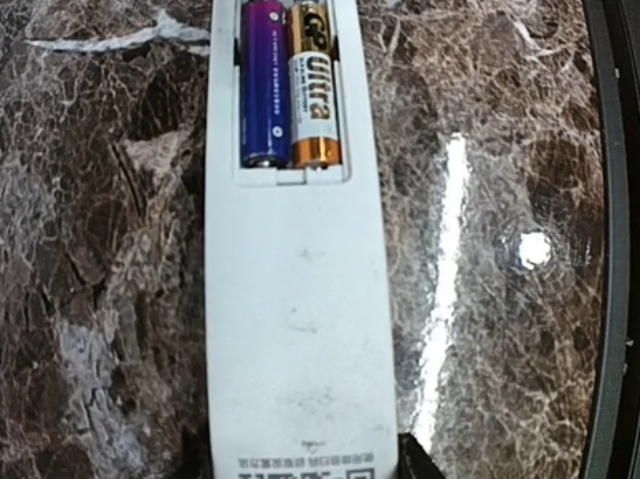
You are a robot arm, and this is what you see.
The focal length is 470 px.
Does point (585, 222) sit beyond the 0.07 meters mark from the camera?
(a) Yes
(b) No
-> a
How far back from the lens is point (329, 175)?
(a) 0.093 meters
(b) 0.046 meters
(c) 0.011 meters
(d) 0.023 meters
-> a
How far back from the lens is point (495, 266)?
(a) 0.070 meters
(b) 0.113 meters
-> b
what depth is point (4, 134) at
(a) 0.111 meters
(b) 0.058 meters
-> a
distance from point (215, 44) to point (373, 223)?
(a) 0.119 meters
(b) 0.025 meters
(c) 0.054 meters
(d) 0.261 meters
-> c
